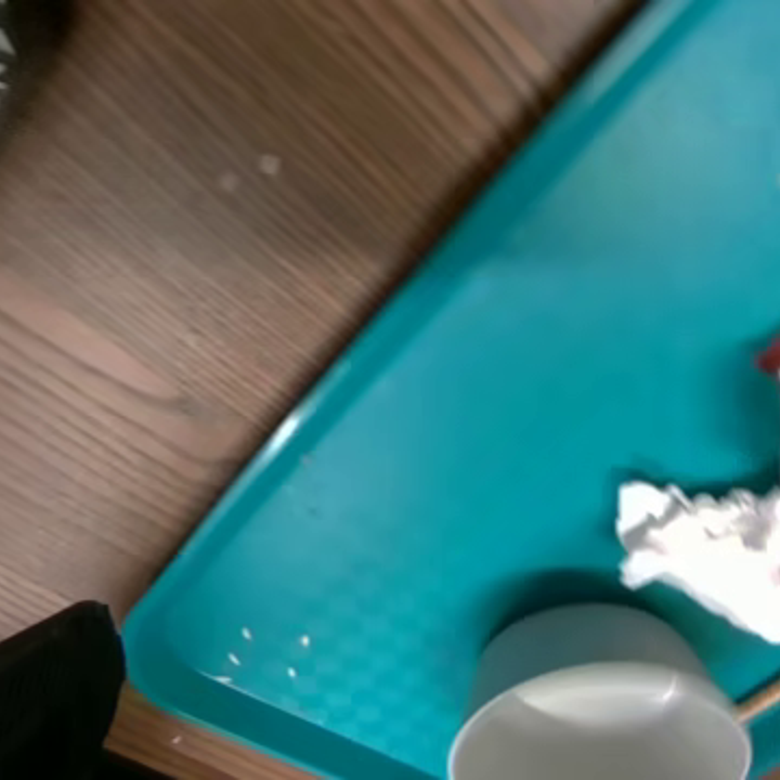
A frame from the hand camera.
the small white cup lateral side relative to the gripper ... right
up/down move to align with the small white cup (tool frame) ... 193 mm down
the small white cup depth along approach from the gripper tips ... 149 mm
